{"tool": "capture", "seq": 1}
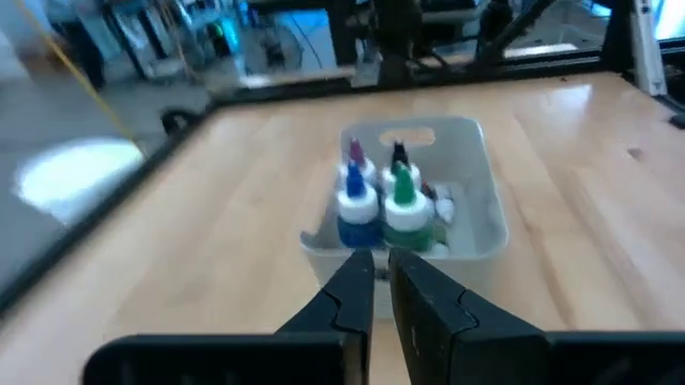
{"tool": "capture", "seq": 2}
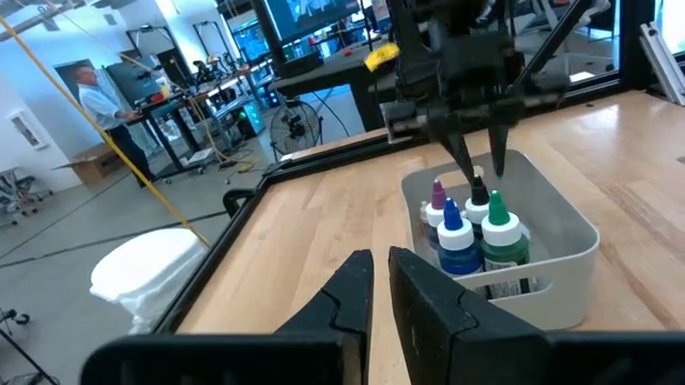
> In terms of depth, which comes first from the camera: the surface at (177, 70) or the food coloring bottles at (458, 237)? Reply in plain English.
The closer one is the food coloring bottles at (458, 237).
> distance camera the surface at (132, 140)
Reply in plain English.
Approximately 395.1 centimetres.
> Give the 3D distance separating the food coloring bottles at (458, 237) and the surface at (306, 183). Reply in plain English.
Best guess: 48.3 centimetres.
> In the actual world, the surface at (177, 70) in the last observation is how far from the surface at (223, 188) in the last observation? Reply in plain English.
I get 175.7 centimetres.
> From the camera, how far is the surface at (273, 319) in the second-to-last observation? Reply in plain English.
Looks like 28.4 centimetres.
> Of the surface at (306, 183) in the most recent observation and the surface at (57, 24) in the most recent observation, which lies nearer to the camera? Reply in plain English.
Looks like the surface at (306, 183) in the most recent observation.
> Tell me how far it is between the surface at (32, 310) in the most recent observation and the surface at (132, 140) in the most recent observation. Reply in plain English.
I get 209.3 centimetres.
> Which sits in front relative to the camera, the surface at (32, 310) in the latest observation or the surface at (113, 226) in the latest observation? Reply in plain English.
The surface at (32, 310) in the latest observation.
